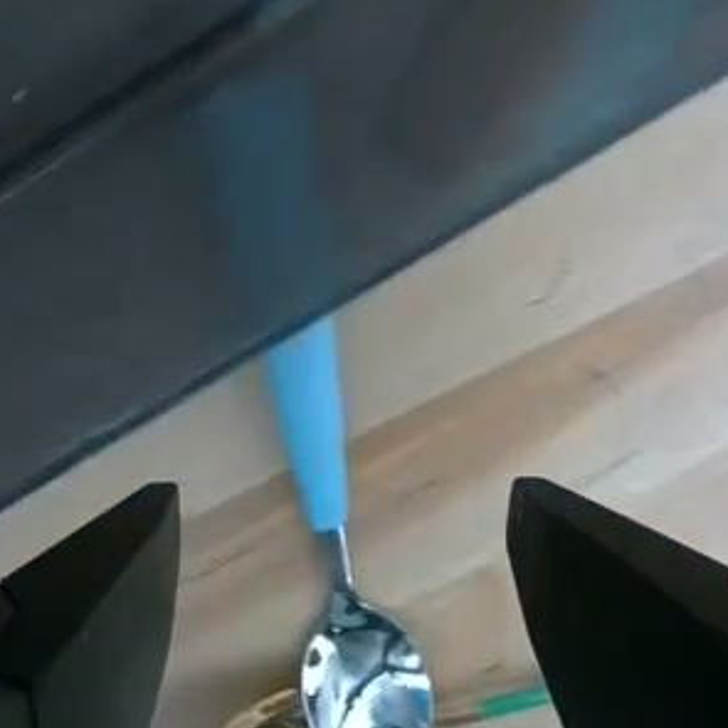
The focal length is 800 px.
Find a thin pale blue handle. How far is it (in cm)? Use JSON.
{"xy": [304, 361], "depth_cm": 14.5}
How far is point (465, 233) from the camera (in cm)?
14.1
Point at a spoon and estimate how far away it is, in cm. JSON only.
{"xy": [364, 672], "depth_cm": 17.3}
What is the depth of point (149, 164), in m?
0.128
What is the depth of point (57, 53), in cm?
11.8
